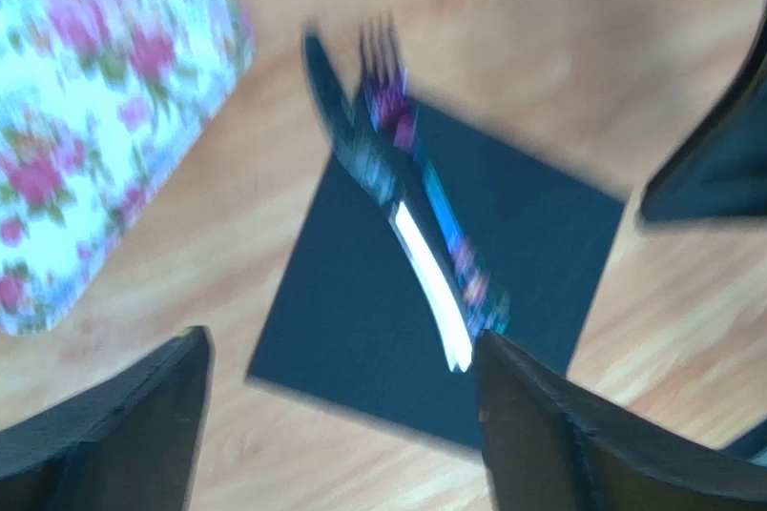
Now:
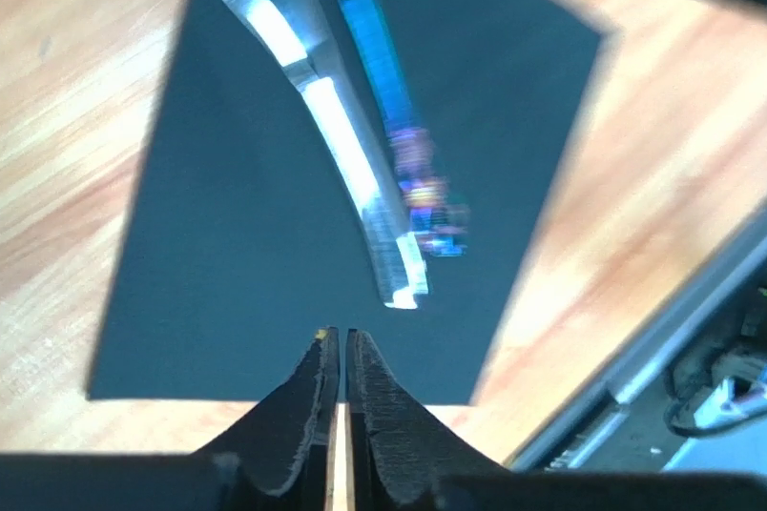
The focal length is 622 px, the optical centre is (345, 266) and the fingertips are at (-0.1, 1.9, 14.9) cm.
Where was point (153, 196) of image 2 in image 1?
[295, 268]
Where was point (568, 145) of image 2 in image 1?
[599, 272]
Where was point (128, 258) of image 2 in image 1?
[278, 302]
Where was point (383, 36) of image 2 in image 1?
[443, 191]
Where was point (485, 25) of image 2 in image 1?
[515, 187]
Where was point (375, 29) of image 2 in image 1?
[435, 186]
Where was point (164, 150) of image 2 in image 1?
[305, 245]
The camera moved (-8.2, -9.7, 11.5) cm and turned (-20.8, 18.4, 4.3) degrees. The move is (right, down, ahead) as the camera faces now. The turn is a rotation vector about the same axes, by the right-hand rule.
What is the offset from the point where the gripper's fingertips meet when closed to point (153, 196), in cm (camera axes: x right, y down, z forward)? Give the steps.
Same point in image 1: (295, 268)
Lens distortion: small
With the camera's turn undone = (295, 268) rotated by (20.8, -18.4, -4.3) degrees = (58, 33)
Parallax in y = 33 - 196 = -163 px
Pixels from centre = 33 - 266 = -233 px
Depth = (focal length * move down - pixels from centre * move ahead) / parallax = (622 * (-9.7) - (-233) * 11.5) / (-163) = (-6033.4 - (-2679.5)) / (-163) = -3353.9 / (-163) = 20.6 cm
Right of the camera = (x - centre x) * depth / focal length = (153 - 345) * 20.6 / 622 = -6.4 cm
Down from the camera = (y - centre y) * depth / focal length = (196 - 266) * 20.6 / 622 = -2.3 cm
Offset = (right, down, depth) - fingertips = (-6.4, -2.3, 20.6) - (-0.1, 1.9, 14.9) = (-6.3, -4.2, 5.7) cm
If I closed now, would that point be between the fingertips? no
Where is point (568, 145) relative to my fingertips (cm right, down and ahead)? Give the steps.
Same point in image 1: (599, 272)
Lens distortion: small
With the camera's turn undone = (599, 272) rotated by (20.8, -18.4, -4.3) degrees = (385, 31)
Parallax in x = 385 - 568 = -183 px
Pixels from centre = 385 - 345 = 40 px
Depth = (focal length * move right - pixels from centre * move ahead) / parallax = (622 * (-8.2) - 40 * 11.5) / (-183) = (-5100.4 - 460) / (-183) = -5560.4 / (-183) = 30.4 cm
Right of the camera = (x - centre x) * depth / focal length = (568 - 345) * 30.4 / 622 = 10.9 cm
Down from the camera = (y - centre y) * depth / focal length = (145 - 266) * 30.4 / 622 = -5.9 cm
Offset = (right, down, depth) - fingertips = (10.9, -5.9, 30.4) - (-0.1, 1.9, 14.9) = (11.0, -7.8, 15.5) cm
If I closed now, would that point be between the fingertips? no
